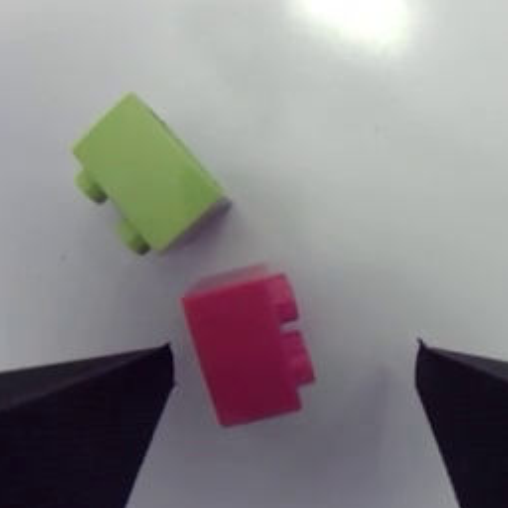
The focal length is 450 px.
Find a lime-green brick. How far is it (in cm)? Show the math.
Location: (149, 175)
Endpoints: (113, 206), (183, 144)
Size in pixels = sqrt((183 - 113)^2 + (206 - 144)^2) = 94 px
True size ≈ 2.0 cm
Distance = focal length * true size / size in pixels = 450 * 2.0 / 94 = 9.6 cm
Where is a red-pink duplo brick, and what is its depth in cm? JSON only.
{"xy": [249, 346], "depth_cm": 9.5}
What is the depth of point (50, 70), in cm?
11.8
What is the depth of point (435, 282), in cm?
12.9
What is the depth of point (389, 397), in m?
0.13
